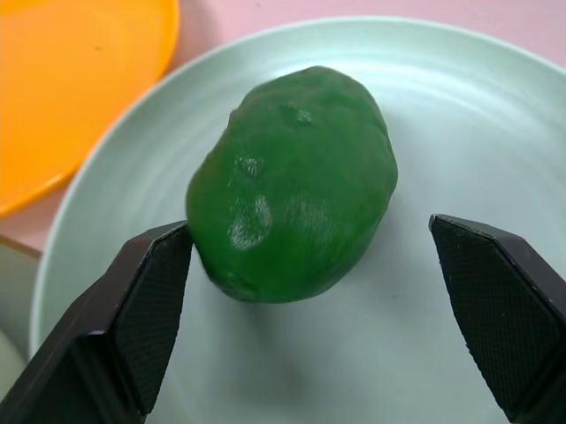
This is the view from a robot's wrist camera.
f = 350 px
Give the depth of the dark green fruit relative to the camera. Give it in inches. 3.1 in.
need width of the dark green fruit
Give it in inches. 1.9 in.
